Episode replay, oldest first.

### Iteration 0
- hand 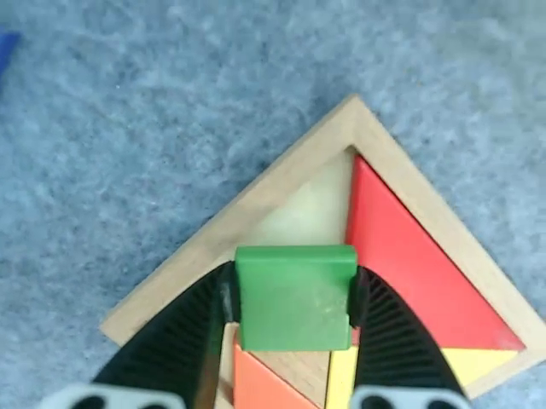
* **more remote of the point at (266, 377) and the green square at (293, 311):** point at (266, 377)
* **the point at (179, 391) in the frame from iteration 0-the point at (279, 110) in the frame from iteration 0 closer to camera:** point at (179, 391) in the frame from iteration 0

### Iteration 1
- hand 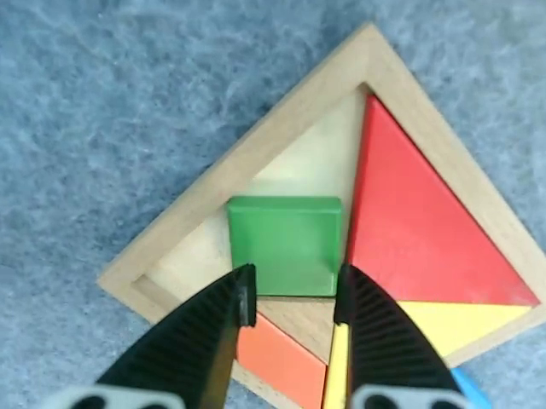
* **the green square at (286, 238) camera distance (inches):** 4.8
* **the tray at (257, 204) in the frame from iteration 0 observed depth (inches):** 4.7
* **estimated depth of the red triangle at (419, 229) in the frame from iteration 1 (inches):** 4.7
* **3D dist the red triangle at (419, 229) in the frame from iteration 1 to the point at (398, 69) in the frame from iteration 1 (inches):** 1.9
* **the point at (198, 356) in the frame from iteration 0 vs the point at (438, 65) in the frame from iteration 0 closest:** point at (198, 356) in the frame from iteration 0
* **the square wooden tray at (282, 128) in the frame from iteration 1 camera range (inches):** 4.2
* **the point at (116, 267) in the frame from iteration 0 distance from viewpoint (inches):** 5.5
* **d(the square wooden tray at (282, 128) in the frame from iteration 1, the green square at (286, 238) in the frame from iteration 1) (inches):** 1.4
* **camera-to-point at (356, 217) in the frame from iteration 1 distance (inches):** 4.7
